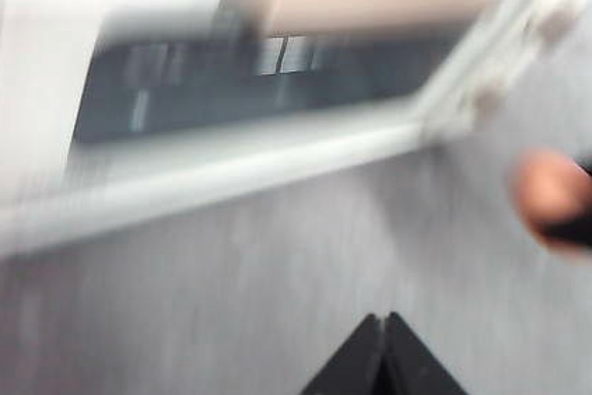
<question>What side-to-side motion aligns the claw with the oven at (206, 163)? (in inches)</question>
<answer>4.0 left</answer>
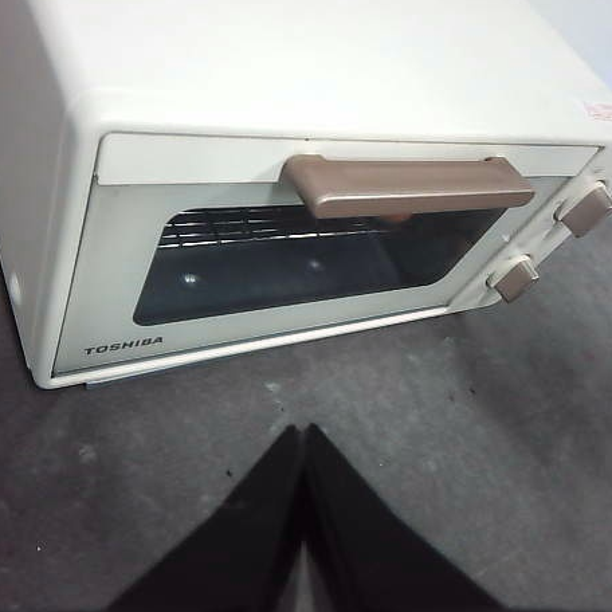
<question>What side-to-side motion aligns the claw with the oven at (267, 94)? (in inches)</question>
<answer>0.6 left</answer>
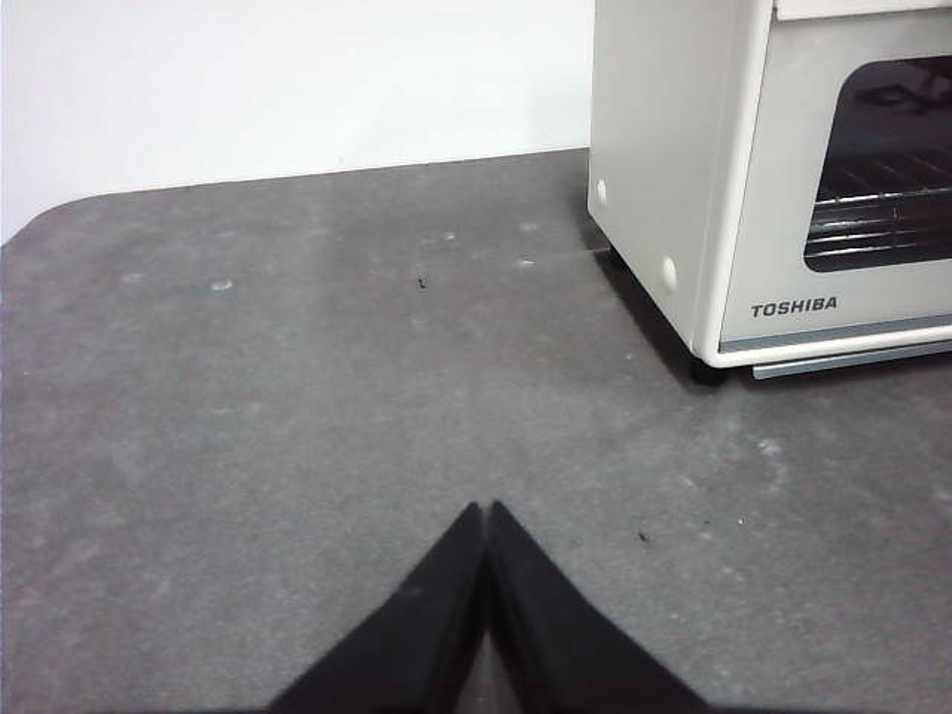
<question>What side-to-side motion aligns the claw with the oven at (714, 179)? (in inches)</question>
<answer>3.7 right</answer>
